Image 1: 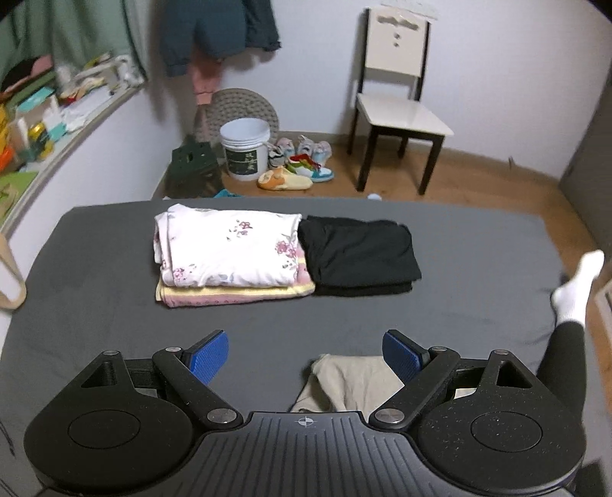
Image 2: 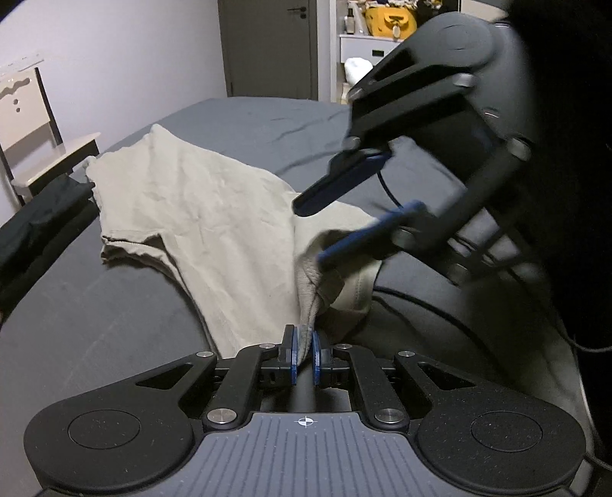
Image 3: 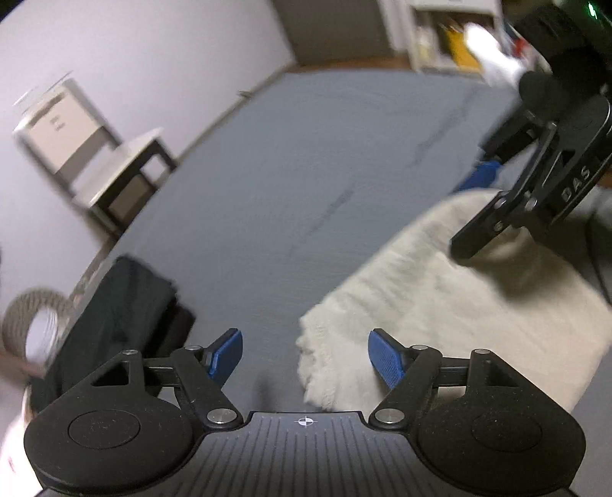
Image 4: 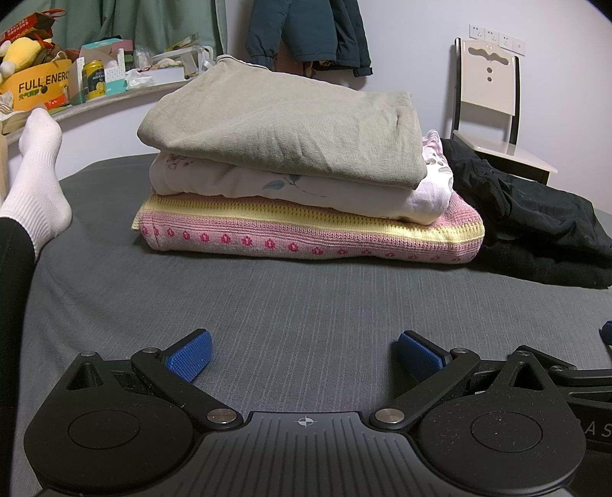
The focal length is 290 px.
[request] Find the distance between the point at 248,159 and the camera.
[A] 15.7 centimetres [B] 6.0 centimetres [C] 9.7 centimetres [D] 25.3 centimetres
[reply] A
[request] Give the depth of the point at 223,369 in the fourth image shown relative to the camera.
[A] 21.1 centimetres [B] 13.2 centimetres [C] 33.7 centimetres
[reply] B
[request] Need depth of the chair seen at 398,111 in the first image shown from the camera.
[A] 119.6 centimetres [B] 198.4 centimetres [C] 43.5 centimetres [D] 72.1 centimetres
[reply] A
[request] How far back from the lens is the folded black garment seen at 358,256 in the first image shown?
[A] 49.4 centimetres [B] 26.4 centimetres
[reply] A
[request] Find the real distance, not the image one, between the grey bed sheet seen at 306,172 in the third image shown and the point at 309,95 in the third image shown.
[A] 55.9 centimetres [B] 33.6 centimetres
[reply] B
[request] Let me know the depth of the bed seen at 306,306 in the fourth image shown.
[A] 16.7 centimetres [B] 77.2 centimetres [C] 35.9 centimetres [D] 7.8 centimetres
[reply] A
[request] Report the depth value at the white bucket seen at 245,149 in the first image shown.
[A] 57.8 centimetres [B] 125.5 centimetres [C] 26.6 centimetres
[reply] B
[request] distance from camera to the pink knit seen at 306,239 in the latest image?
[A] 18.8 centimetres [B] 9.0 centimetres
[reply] A
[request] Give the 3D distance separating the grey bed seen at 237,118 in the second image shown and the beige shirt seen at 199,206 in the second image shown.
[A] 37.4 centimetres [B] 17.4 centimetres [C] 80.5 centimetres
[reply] A
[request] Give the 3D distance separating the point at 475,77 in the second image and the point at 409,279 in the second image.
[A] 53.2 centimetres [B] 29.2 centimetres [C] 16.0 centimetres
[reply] C
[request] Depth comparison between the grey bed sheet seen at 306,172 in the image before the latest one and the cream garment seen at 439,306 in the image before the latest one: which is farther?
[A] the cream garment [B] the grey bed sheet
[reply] B
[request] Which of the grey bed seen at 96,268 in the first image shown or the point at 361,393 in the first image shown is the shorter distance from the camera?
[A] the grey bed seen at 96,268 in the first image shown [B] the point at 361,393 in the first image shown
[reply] B
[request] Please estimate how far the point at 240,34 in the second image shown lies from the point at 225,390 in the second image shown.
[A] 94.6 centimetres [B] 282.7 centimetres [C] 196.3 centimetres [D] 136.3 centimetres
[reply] B
